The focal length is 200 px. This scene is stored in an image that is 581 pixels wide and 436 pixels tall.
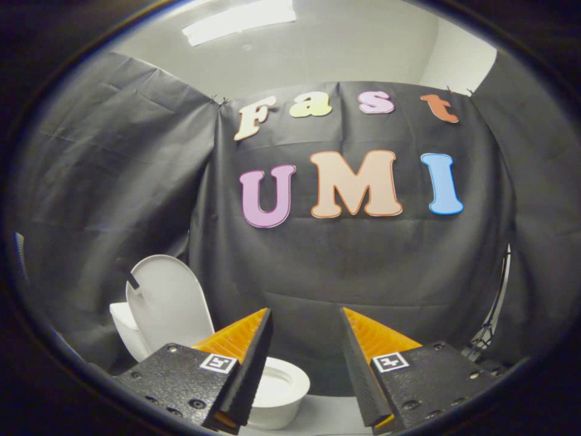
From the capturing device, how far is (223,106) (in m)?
1.18

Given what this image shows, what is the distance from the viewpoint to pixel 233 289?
33.04 inches

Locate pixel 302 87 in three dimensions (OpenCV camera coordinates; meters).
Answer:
(0.046, -0.930, 0.944)

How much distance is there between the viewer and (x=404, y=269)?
589 mm

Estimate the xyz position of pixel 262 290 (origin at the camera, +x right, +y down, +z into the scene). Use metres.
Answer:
(-0.125, 0.355, 0.784)

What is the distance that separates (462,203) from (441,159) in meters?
0.23

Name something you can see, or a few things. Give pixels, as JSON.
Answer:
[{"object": "cistern", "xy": [121, 330]}, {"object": "toilet lid", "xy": [166, 303]}]

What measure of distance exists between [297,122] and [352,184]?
489 millimetres

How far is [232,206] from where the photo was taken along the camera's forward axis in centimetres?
92.8

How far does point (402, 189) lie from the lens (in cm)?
64.5

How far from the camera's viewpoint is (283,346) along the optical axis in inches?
27.29

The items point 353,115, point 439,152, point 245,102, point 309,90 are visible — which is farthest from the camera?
point 245,102

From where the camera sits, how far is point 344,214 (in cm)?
71.5

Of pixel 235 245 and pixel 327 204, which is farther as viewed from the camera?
pixel 235 245

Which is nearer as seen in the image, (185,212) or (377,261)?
(377,261)

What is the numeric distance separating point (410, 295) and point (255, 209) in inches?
29.86

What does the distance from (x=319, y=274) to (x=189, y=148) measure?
3.468ft

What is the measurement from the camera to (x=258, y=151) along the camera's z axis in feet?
3.06
